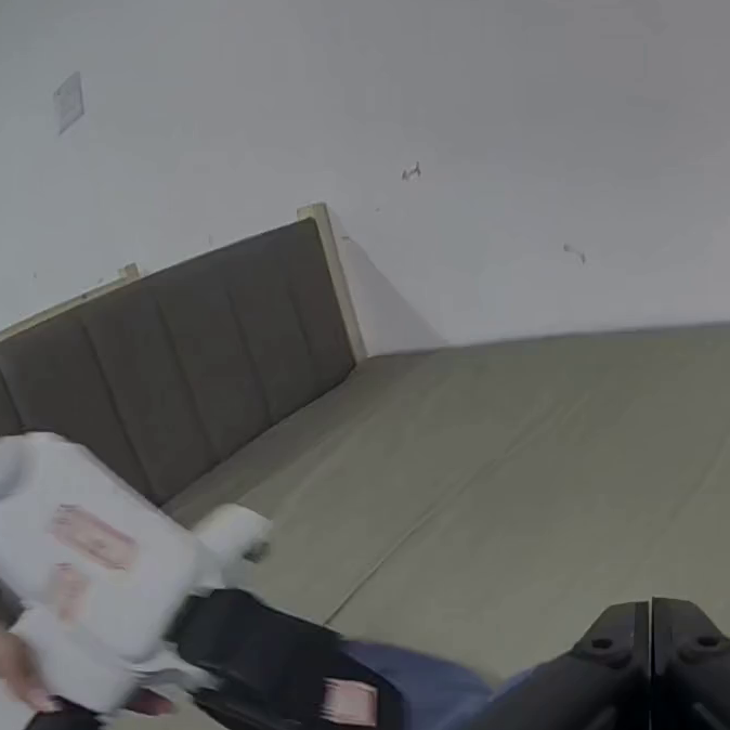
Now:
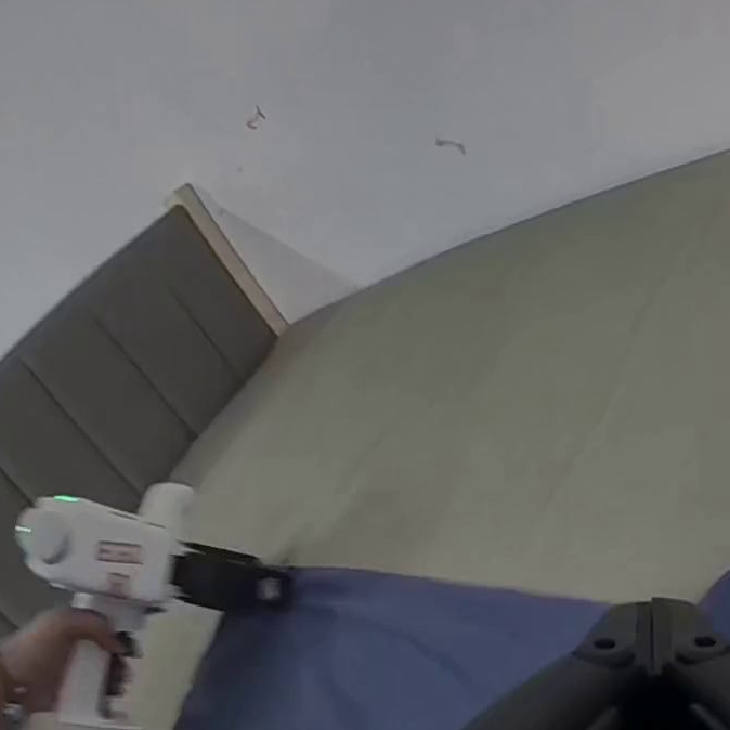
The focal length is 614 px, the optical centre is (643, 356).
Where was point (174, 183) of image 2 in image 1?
[310, 200]
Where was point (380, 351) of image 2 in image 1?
[489, 398]
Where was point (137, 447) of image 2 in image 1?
[222, 410]
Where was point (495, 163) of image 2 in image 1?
[605, 278]
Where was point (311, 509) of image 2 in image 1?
[441, 495]
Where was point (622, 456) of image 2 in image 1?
[726, 496]
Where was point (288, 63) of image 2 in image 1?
[458, 140]
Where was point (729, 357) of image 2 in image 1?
out of view
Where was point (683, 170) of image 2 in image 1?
out of view
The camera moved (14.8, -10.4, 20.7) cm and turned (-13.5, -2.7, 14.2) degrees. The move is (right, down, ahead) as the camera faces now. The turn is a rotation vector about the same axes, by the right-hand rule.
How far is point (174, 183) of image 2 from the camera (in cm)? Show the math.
In image 1: (310, 200)
Lens distortion: too large to triangulate
Depth ≈ 101.2 cm
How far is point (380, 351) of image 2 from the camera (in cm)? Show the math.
In image 1: (489, 398)
Lens distortion: too large to triangulate
Depth ≈ 79.7 cm
